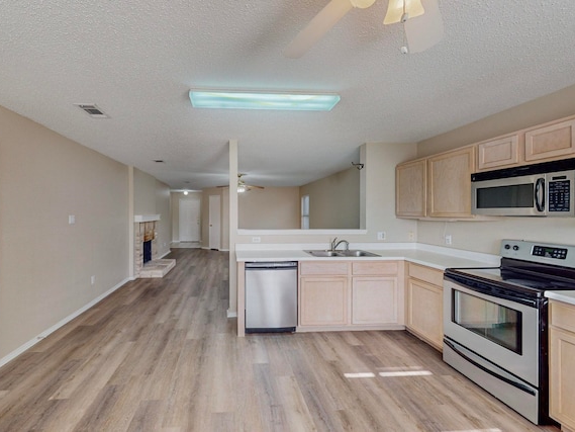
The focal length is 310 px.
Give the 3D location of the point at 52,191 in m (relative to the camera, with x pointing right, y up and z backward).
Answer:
(-2.70, 0.28, -3.65)

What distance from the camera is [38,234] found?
134 inches

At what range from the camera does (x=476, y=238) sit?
3.21m

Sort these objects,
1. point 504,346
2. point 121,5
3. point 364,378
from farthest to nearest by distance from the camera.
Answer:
1. point 364,378
2. point 504,346
3. point 121,5

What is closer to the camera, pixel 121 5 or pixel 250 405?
pixel 121 5

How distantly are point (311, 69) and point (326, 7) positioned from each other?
101 centimetres

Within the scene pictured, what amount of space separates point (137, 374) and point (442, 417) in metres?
2.36

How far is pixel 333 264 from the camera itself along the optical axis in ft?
11.5

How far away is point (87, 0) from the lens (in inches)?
58.0

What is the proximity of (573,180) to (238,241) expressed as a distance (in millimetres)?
3260

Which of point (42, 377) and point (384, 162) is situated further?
point (384, 162)

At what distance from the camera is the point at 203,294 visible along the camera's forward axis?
524 centimetres

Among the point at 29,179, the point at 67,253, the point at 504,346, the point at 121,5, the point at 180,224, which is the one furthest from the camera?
the point at 180,224

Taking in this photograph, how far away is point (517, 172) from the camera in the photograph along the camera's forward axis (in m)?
2.44

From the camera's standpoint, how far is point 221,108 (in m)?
2.89

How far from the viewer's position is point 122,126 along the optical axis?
3.47 metres

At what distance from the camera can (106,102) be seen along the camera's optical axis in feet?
9.01

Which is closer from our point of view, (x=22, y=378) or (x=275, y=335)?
(x=22, y=378)

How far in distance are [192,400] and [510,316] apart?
2.34 meters

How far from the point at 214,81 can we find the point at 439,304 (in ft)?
9.12

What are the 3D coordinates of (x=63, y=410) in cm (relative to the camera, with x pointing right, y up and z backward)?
(-155, -134, -220)

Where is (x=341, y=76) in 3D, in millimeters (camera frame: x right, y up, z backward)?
(388, 1006, -2263)

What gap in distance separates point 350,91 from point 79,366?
331 cm
